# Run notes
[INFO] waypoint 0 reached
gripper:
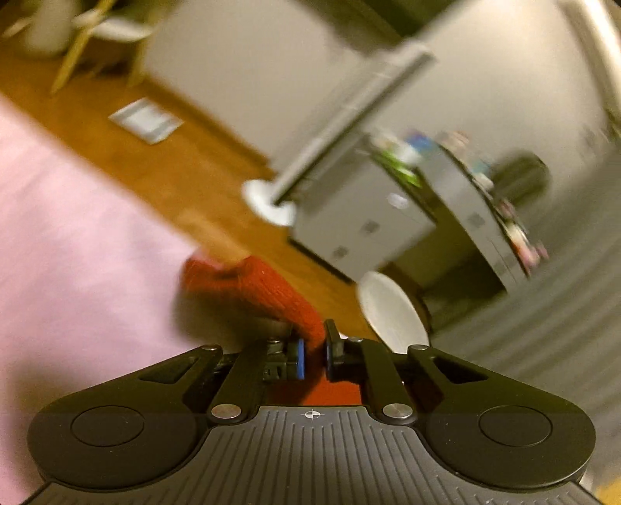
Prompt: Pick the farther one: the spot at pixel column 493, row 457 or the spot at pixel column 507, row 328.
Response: the spot at pixel column 507, row 328

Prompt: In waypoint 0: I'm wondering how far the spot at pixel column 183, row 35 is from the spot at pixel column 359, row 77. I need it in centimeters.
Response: 95.8 cm

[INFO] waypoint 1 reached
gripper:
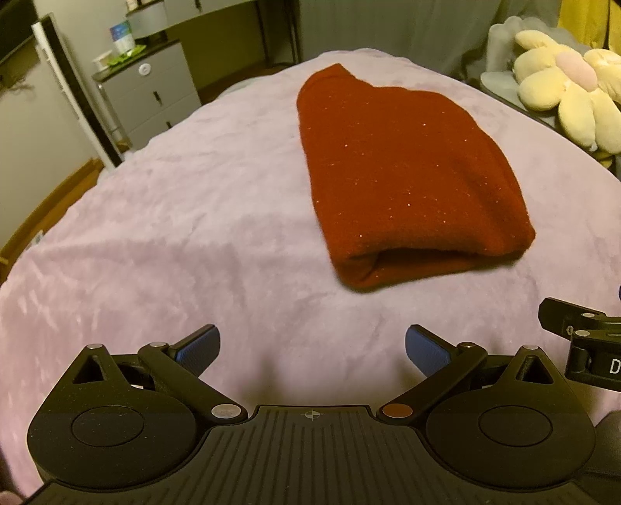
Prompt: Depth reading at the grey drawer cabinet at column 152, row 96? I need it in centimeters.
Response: 101.2 cm

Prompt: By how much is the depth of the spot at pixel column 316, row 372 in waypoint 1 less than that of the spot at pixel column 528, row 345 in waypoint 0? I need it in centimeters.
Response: 92.7 cm

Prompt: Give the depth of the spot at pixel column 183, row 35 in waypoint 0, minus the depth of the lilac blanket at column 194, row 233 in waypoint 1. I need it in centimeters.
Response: 77.5 cm

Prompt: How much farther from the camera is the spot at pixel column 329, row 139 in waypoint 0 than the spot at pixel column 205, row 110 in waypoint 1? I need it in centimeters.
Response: 66.4 cm

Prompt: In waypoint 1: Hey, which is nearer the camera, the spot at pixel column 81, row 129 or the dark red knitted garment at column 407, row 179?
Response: the dark red knitted garment at column 407, row 179

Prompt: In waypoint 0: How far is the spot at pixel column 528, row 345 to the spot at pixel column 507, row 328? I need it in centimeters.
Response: 17.6 cm

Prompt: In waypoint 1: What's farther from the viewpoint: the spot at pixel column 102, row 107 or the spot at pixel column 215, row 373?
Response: the spot at pixel column 102, row 107

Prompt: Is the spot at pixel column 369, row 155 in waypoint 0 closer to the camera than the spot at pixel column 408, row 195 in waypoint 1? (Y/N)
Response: N

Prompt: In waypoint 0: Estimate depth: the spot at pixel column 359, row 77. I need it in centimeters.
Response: 118.7 cm

